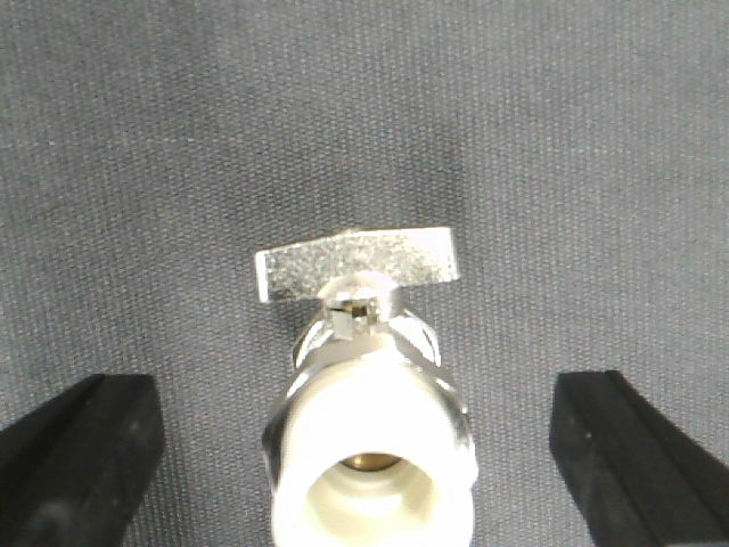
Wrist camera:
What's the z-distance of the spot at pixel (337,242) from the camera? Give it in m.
Around 0.133 metres
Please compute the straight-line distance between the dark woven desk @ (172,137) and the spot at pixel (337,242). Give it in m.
Around 0.069 metres
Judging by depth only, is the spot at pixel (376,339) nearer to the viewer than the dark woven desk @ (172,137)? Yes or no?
Yes
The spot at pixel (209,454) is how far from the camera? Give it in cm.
Around 17.3 centimetres
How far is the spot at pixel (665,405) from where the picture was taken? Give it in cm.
Around 17.9 centimetres
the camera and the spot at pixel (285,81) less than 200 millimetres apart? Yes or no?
Yes
